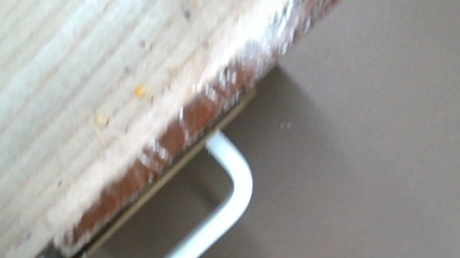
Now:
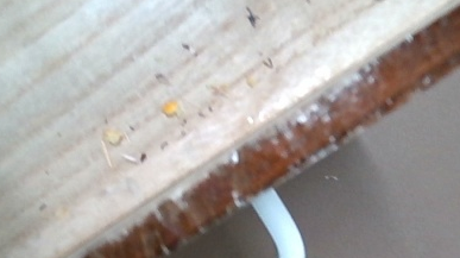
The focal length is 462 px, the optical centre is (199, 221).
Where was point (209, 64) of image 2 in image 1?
[162, 54]
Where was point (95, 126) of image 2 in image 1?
[87, 116]
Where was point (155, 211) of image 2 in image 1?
[140, 156]
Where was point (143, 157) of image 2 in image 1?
[126, 130]
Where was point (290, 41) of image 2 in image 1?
[218, 25]
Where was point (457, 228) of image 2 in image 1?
[395, 147]
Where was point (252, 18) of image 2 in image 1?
[186, 14]
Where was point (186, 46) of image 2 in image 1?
[142, 44]
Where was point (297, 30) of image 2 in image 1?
[221, 16]
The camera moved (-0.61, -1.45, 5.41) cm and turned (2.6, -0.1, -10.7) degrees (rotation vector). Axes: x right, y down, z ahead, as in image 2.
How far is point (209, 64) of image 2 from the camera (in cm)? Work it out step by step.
Same point in image 1: (162, 54)
Lens distortion: small
With the camera's turn undone = (162, 54) rotated by (-2.6, 0.1, 10.7) degrees = (193, 73)
Shift in x = 193 - 209 = -16 px
Pixels from centre = 193 - 199 = -6 px
Depth = (focal length * move right - pixels from centre * move ahead) / shift = (462 * (-0.61) - (-6) * 5.41) / (-16) = (-281.82 - (-32.46)) / (-16) = -249.36 / (-16) = 15.6 cm
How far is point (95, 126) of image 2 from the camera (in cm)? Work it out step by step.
Same point in image 1: (87, 116)
Lens distortion: small
With the camera's turn undone = (87, 116) rotated by (-2.6, 0.1, 10.7) degrees = (108, 119)
Shift in x = 108 - 95 = 13 px
Pixels from centre = 108 - 199 = -91 px
Depth = (focal length * move right - pixels from centre * move ahead) / shift = (462 * (-0.61) - (-91) * 5.41) / 13 = (-281.82 - (-492.31)) / 13 = 210.49 / 13 = 16.2 cm
